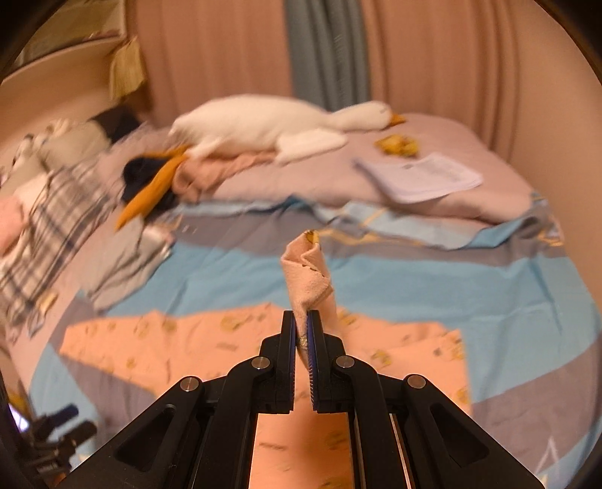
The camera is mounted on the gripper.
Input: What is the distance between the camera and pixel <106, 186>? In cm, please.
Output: Roughly 68.1 cm.
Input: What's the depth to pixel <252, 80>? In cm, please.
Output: Maybe 98.7 cm.
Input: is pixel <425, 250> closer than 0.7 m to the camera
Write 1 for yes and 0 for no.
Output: 1
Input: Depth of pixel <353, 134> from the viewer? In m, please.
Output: 0.732 m.
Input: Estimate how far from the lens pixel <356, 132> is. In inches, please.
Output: Depth: 29.7 in.
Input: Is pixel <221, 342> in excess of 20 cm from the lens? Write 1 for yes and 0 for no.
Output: 1
